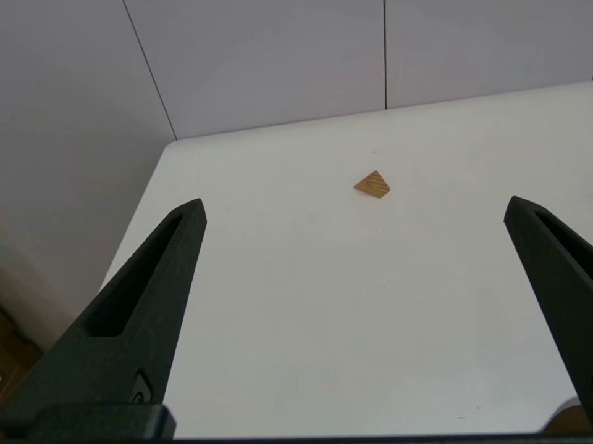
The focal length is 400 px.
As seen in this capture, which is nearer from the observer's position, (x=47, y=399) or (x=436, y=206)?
(x=47, y=399)

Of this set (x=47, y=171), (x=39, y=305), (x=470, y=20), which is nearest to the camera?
(x=470, y=20)

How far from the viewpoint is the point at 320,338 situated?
0.374 meters

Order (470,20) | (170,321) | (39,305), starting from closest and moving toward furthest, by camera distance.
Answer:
(170,321), (470,20), (39,305)

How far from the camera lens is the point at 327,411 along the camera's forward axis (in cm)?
31.8

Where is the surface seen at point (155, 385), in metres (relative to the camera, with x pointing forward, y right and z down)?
(0.084, -0.029, 0.034)

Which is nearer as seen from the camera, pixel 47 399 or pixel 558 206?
pixel 47 399

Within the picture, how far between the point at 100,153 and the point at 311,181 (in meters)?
0.448

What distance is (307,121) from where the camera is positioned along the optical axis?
75.5 centimetres

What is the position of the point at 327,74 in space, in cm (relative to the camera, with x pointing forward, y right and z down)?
(70.7, 5.6, -26.2)

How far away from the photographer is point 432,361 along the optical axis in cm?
33.5

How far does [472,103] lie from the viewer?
71.5 centimetres

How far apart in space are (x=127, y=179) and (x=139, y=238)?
0.332 metres

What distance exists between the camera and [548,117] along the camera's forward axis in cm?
63.6

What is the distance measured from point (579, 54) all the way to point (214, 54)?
2.163ft

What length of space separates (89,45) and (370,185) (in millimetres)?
506

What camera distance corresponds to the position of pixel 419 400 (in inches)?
12.21

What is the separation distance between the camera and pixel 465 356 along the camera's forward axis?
13.09 inches

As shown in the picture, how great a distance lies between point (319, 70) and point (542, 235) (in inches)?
26.08

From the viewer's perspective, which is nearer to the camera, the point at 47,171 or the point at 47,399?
the point at 47,399

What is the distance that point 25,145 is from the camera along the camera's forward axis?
2.558 ft

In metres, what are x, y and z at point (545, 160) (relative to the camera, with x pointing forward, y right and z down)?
(0.541, 0.358, -0.089)

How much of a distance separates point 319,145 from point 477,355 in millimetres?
439
